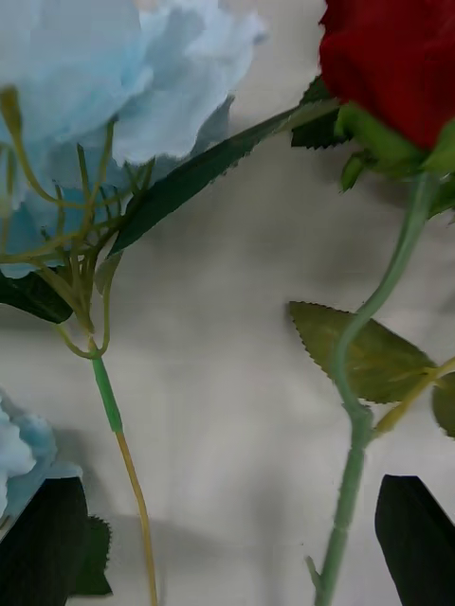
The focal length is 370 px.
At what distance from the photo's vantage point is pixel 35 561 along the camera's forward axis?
2.97 inches

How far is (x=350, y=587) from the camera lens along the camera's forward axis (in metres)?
0.15

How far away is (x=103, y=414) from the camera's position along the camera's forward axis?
174 mm

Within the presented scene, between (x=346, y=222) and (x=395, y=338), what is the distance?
1.96 inches

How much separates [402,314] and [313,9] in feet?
0.42

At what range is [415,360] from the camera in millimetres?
142

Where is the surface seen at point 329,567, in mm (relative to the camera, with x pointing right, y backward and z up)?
(44, -152, -109)

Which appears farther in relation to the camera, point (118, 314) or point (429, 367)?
point (118, 314)

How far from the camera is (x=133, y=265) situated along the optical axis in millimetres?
170

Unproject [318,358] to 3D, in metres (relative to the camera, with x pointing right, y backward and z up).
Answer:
(0.038, -0.150, -0.022)

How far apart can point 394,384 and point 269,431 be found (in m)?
0.05

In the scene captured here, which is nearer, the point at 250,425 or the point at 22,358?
the point at 250,425

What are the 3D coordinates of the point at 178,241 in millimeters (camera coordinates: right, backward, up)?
(-19, -165, 28)

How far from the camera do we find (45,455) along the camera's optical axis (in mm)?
176

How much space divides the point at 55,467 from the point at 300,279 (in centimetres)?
14.6

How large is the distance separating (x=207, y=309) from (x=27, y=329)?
0.303 ft

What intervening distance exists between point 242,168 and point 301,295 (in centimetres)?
6.0

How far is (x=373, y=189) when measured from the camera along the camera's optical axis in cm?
14.7

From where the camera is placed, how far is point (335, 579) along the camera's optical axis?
152 mm

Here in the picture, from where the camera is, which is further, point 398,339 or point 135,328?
point 135,328

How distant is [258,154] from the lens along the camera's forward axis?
0.514 feet
